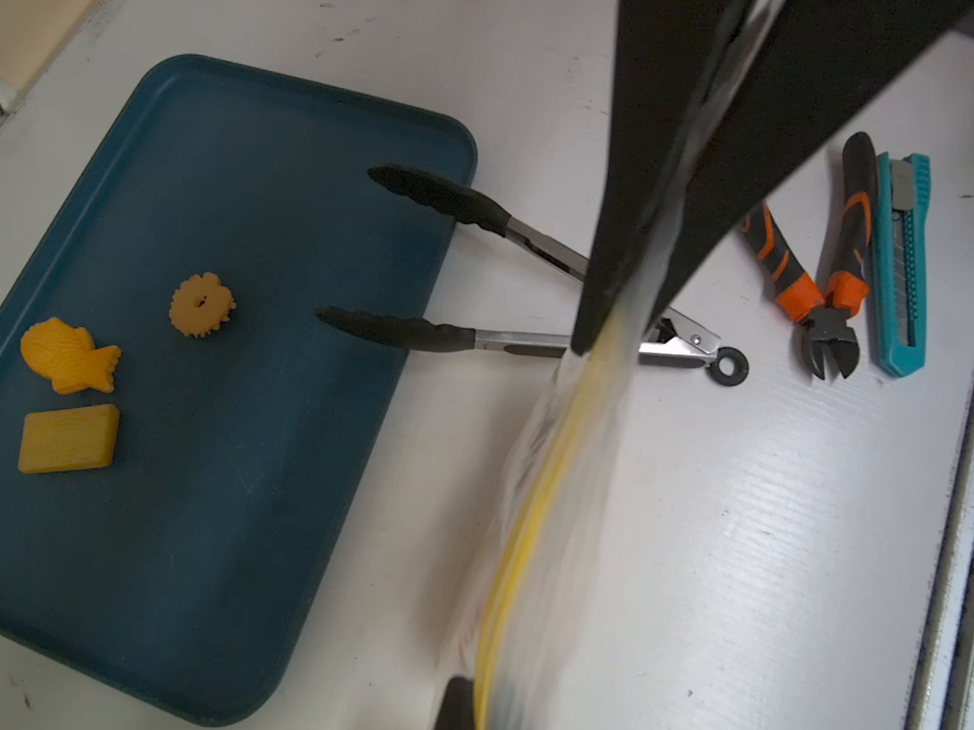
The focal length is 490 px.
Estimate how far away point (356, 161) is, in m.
0.35
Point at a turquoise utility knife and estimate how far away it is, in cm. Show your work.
Pixel: (897, 295)
Edges: (897, 376), (903, 159)
Apparent size = sqrt((903 - 897)^2 + (376 - 159)^2) = 217 px
True size ≈ 13.7 cm
Distance from the camera = focal length * true size / apparent size = 490 * 13.7 / 217 = 30.9 cm
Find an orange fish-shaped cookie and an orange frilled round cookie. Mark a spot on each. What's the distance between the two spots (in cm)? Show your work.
Orange fish-shaped cookie: at (65, 357), depth ≈ 30.5 cm
Orange frilled round cookie: at (201, 302), depth ≈ 32.4 cm
Offset in the image plane ≈ 8.3 cm
Depth offset = 32.4 - 30.5 = 1.9 cm
Straight-line distance = sqrt(offset in the image plane^2 + depth offset^2) = sqrt(8.3^2 + 1.9^2) = 8.5 cm
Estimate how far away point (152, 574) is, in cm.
28.2
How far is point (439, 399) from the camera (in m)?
0.30
